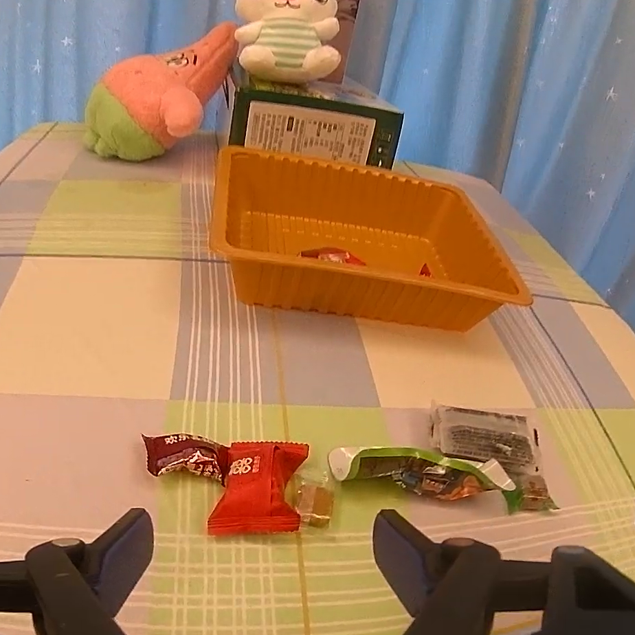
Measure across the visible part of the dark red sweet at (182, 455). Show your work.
Physical size ≈ 4.5 cm
Edge pixels: (146, 452), (226, 460)
Size in the image = √((226 - 146)² + (460 - 452)²) = 80 px
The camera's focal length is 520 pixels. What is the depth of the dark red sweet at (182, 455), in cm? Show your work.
Distance from the camera = focal length × physical size / size in the image = 520 × 4.5 / 80 = 29.2 cm
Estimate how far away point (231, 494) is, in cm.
26.5
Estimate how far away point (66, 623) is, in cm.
6.8
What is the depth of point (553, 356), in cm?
44.6
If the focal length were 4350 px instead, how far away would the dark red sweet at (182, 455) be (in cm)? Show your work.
Distance from the camera = focal length × physical size / size in the image = 4350 × 4.5 / 80 = 244.7 cm
